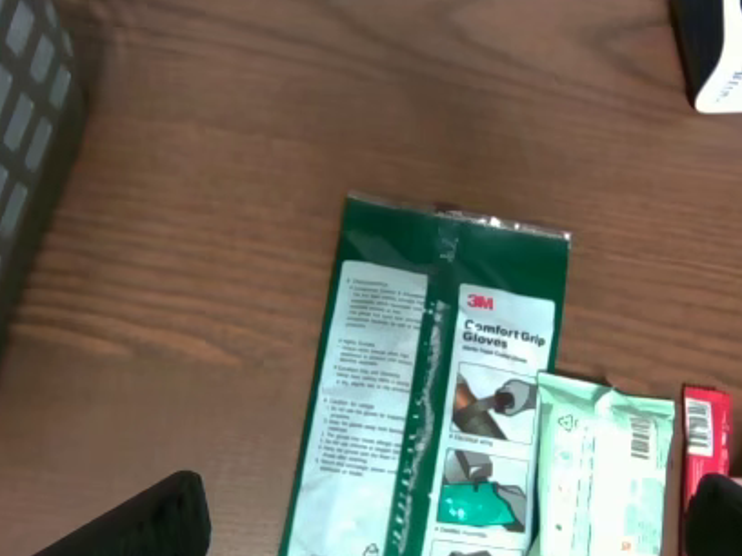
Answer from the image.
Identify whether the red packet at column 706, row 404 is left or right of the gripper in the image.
It's right for the red packet at column 706, row 404.

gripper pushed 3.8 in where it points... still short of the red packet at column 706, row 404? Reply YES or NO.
YES

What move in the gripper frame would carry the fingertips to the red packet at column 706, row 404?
Move 6.3 in to the right, 5.6 in down and 8.7 in forward.

